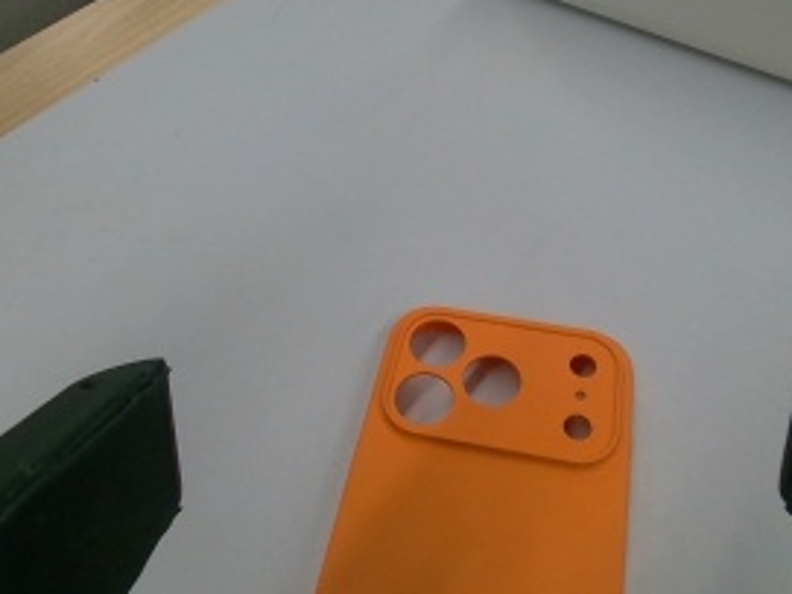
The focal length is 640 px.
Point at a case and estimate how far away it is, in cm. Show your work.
Position in the image: (495, 534)
Edges: (343, 498), (626, 515)
Span in pixels = √((626 - 343)² + (515 - 498)²) = 284 px
Actual span ≈ 7.4 cm
Distance from the camera = focal length × actual span / span in pixels = 640 × 7.4 / 284 = 16.7 cm
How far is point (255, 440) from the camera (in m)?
0.194
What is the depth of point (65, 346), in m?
0.215
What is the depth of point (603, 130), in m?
0.261
